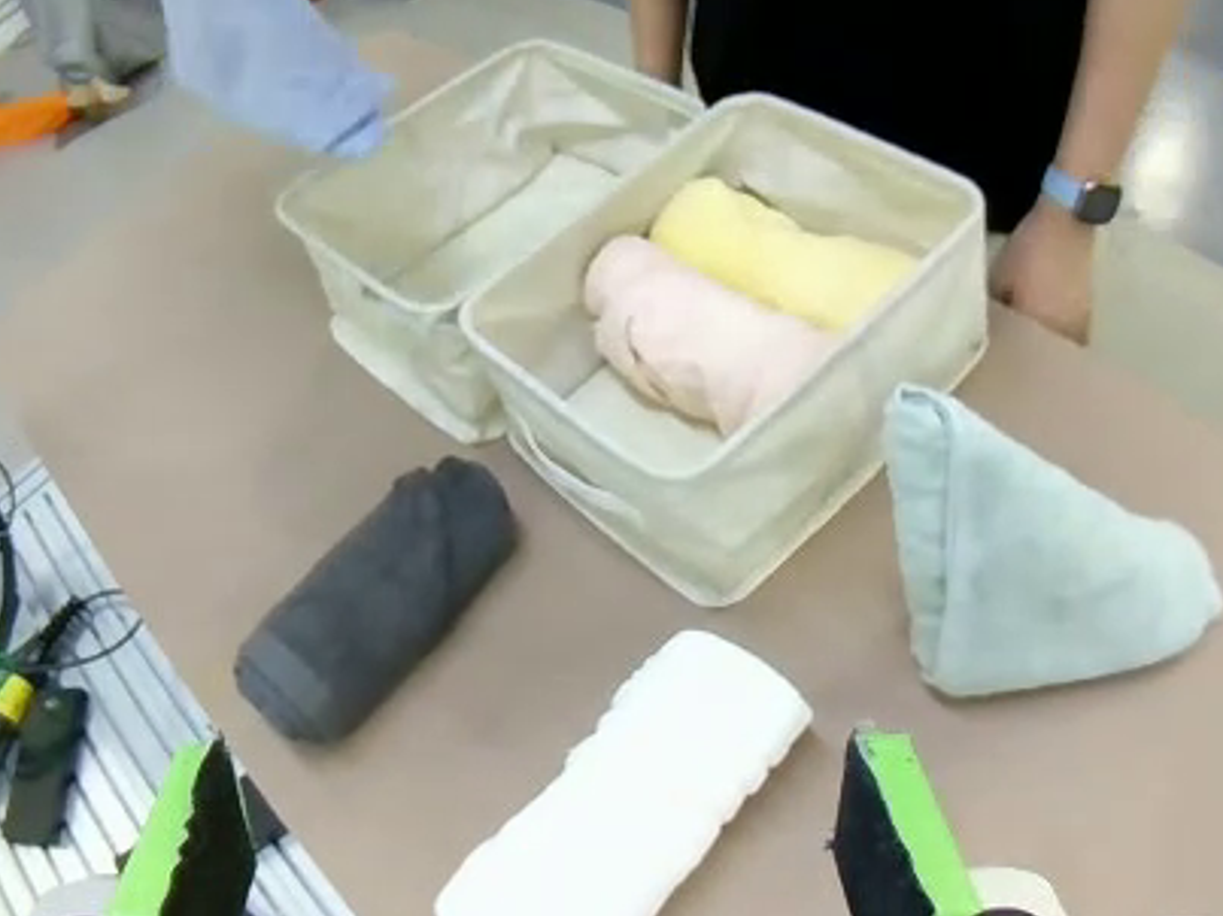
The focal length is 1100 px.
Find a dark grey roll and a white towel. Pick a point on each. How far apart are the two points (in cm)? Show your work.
Dark grey roll: at (392, 586), depth ~ 65.7 cm
White towel: at (584, 868), depth ~ 51.7 cm
Gap across the image ~ 16.6 cm
Depth gap = 65.7 - 51.7 = 14.0 cm
Total distance = sqrt(gap across the image**2 + depth gap**2) = sqrt(16.6**2 + 14.0**2) = 21.7 cm
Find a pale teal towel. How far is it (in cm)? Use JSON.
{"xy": [1033, 580], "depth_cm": 51.3}
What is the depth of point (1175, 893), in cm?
48.4
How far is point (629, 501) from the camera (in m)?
0.626
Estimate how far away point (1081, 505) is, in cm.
50.8
